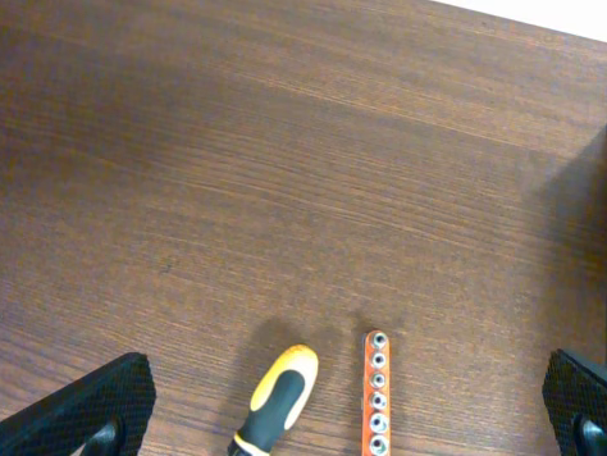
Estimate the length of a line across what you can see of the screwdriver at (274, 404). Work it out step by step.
Actual size ≈ 3.0 cm
Edges: (253, 393), (298, 416)
Size in the image = sqrt((298 - 253)^2 + (416 - 393)^2) = 51 px
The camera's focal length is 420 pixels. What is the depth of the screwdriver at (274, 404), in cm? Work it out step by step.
Distance from the camera = focal length * actual size / size in the image = 420 * 3.0 / 51 = 24.7 cm
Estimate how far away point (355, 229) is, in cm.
32.0
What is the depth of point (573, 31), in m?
0.418
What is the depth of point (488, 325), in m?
0.302
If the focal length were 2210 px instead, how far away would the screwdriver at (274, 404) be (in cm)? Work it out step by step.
Distance from the camera = focal length * actual size / size in the image = 2210 * 3.0 / 51 = 130.0 cm
